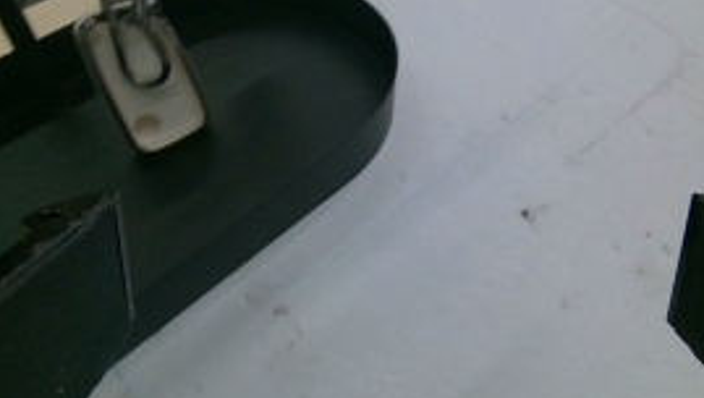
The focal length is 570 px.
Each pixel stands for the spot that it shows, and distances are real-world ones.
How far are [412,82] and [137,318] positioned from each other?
0.18m

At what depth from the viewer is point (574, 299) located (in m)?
0.23

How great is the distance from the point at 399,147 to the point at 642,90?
137mm

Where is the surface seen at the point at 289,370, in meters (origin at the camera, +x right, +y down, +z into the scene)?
(-0.023, 0.063, 0.211)

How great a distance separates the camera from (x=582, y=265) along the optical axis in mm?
237

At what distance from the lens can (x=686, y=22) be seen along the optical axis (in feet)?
1.09

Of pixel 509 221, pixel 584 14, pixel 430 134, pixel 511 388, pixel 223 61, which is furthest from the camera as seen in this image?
pixel 584 14

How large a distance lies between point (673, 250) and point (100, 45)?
0.833ft

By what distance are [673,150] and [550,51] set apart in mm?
85

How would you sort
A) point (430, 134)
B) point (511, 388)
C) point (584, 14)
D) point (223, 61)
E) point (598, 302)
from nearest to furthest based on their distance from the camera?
point (511, 388) < point (598, 302) < point (430, 134) < point (223, 61) < point (584, 14)

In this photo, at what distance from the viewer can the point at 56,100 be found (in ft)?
0.94

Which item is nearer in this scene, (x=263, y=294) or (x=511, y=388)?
(x=511, y=388)

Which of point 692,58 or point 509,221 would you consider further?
point 692,58

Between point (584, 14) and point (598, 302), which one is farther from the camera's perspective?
point (584, 14)

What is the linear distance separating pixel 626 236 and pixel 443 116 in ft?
0.33

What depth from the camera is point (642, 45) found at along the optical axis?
320 millimetres

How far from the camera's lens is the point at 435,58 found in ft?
1.02

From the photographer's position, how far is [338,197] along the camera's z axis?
257 mm

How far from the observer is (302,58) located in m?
0.31

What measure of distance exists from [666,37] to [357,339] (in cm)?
25.3

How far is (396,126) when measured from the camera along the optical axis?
11.13 inches

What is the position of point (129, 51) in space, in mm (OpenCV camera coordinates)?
(-93, -62, 234)

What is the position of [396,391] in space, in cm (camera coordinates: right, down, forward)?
(1.6, 6.9, 20.7)
